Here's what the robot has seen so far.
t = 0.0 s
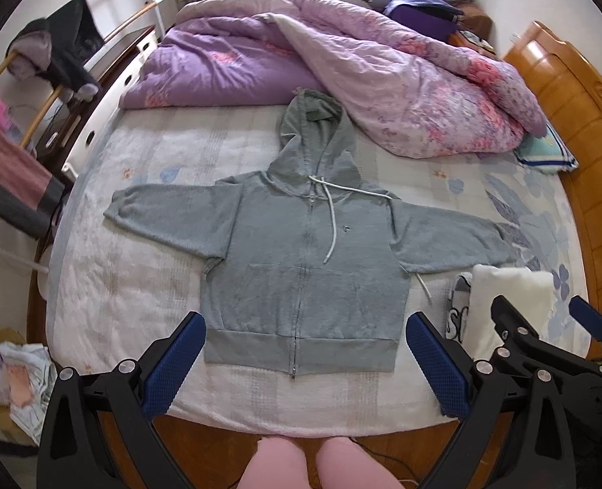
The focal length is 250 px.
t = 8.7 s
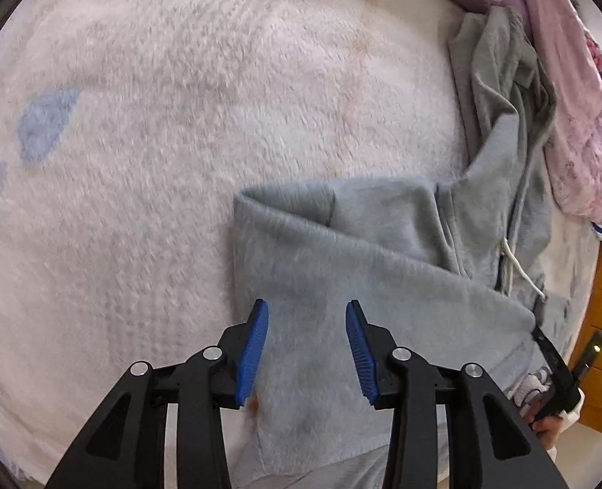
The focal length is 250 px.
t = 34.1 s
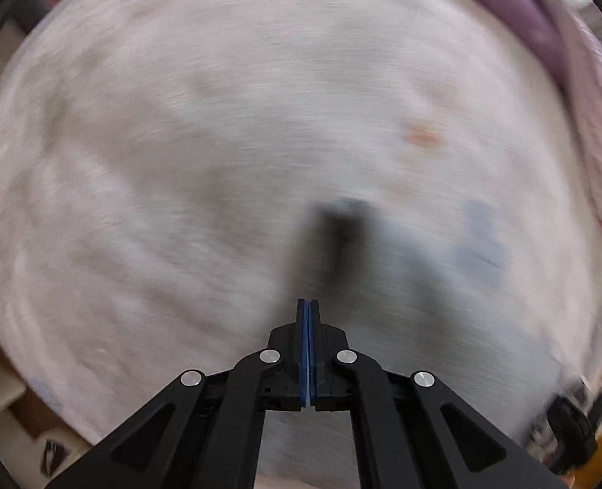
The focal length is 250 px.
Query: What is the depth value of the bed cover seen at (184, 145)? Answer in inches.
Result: 7.6 in
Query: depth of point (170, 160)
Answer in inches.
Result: 7.4 in
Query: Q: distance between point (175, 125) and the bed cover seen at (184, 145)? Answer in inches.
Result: 1.1 in
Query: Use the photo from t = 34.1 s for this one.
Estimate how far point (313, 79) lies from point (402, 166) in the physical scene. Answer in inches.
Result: 4.9 in
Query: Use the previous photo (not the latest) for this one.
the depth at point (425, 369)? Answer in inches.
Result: 2.7 in
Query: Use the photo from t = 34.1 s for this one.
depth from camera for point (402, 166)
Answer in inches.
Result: 8.2 in
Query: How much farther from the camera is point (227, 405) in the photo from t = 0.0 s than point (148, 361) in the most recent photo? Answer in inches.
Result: 16.6 in
